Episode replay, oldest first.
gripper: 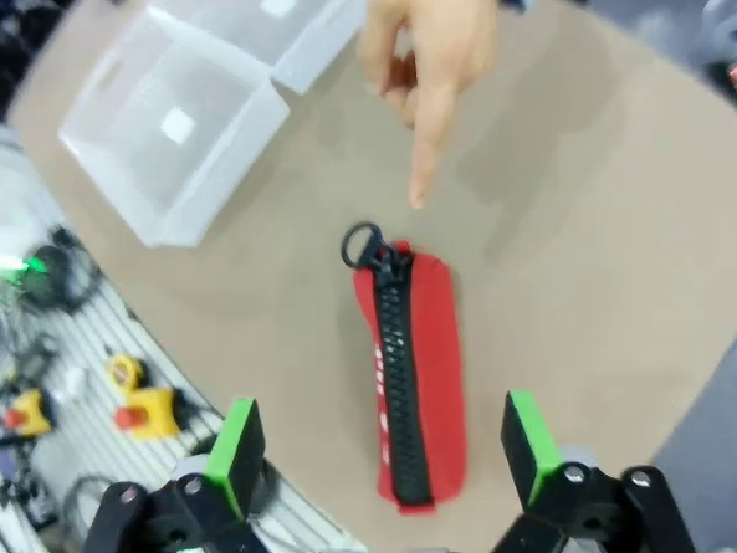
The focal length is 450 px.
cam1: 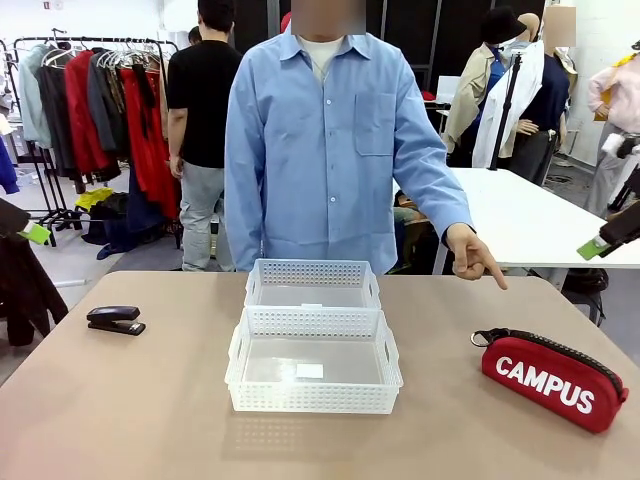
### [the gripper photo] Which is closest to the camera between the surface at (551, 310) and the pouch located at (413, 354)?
The pouch located at (413, 354).

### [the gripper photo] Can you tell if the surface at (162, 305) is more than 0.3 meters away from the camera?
Yes.

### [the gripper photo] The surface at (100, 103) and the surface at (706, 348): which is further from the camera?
The surface at (100, 103).

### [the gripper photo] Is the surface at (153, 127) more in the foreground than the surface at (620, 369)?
No.

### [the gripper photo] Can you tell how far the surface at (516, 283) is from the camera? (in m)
0.392 meters.

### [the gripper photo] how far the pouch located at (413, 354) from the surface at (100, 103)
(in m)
0.551 meters.

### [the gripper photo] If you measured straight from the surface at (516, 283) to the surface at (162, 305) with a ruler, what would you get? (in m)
0.395 meters.

